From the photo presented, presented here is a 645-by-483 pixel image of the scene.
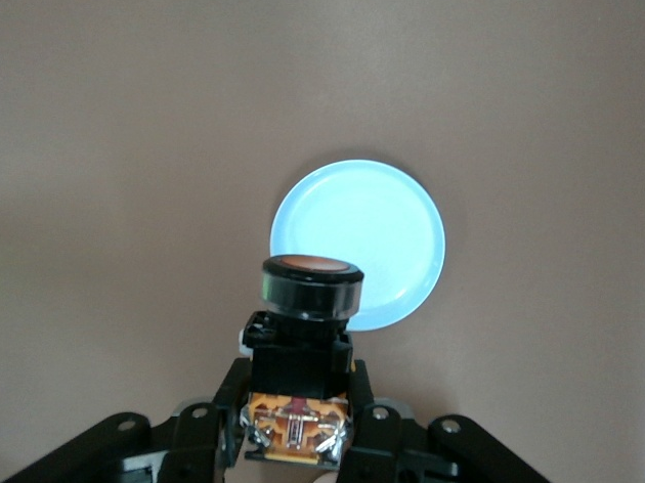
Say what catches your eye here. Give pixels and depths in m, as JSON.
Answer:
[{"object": "blue plate", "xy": [358, 244], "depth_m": 0.439}, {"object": "switch", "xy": [305, 333], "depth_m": 0.135}]

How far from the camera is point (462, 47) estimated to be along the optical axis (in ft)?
1.296

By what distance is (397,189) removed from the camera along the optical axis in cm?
42.1

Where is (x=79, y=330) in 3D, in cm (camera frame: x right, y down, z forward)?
(-30.7, 11.2, 49.7)

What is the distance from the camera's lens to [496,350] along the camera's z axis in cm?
45.1

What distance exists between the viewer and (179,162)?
44.4 cm

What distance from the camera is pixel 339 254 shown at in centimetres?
44.3

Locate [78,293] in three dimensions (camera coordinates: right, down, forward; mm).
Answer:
(-302, 64, 487)

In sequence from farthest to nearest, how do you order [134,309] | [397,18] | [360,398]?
[134,309] → [397,18] → [360,398]

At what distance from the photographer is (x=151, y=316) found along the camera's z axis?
0.484 meters

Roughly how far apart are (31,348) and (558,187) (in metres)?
0.660

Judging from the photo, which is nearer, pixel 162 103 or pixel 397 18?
pixel 397 18

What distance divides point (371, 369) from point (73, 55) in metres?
0.488

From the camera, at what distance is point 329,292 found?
13.2 cm

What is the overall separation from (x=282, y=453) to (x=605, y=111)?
1.456 feet

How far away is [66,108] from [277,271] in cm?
44.2

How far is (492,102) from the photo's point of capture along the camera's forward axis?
0.402m

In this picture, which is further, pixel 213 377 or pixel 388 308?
pixel 213 377
